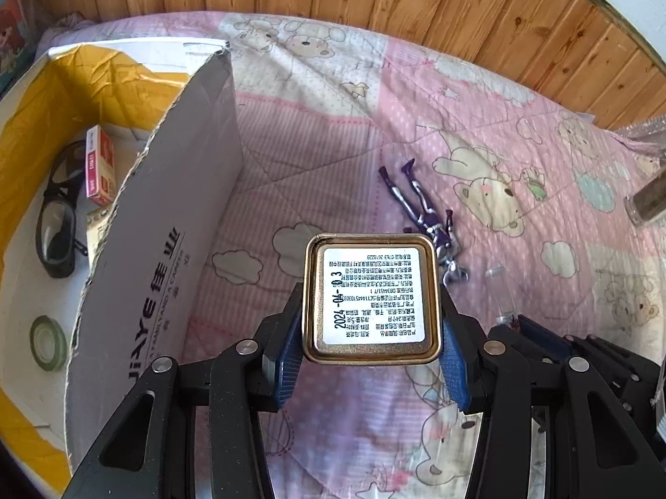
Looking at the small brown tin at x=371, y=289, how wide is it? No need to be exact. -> approx. 5 cm
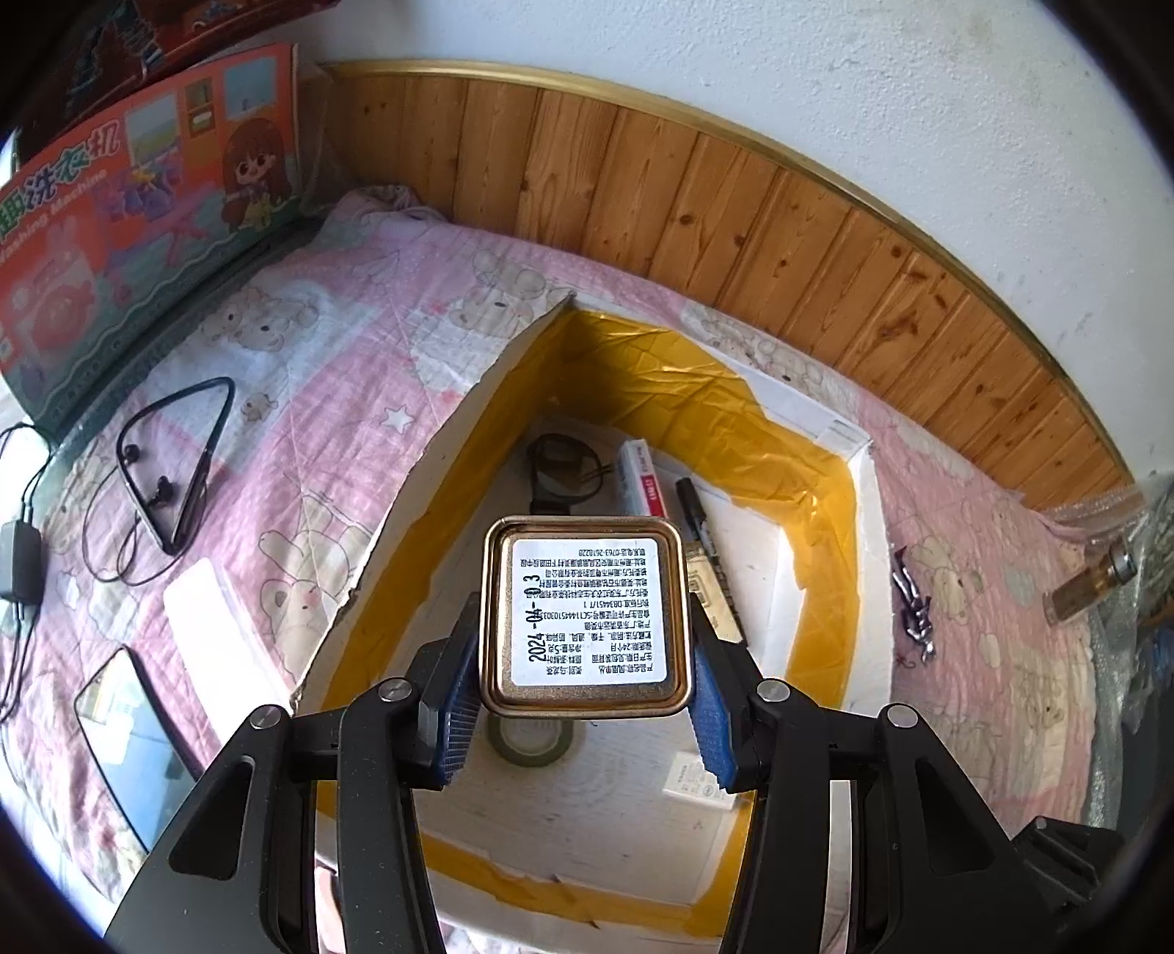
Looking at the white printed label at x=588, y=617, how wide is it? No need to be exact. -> approx. 3 cm
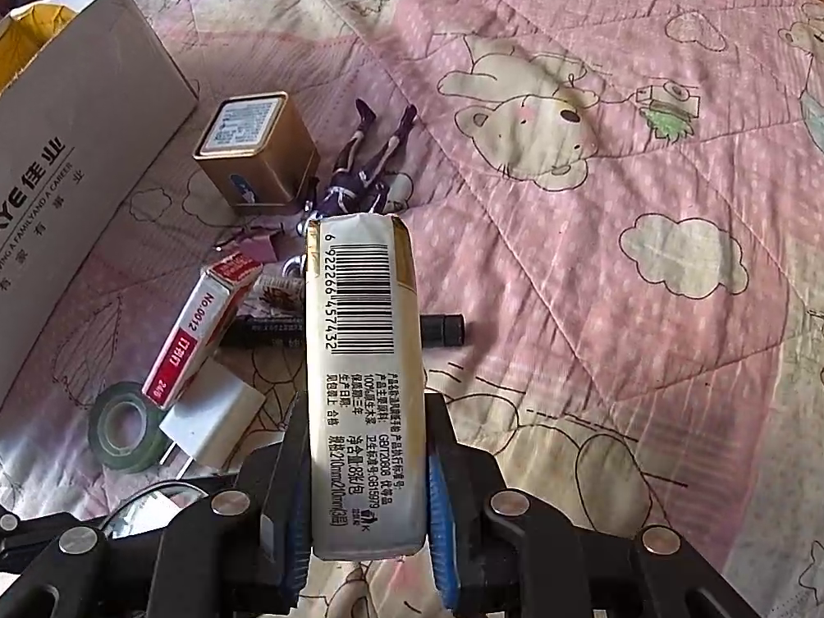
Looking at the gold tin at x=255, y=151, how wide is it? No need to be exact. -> approx. 6 cm
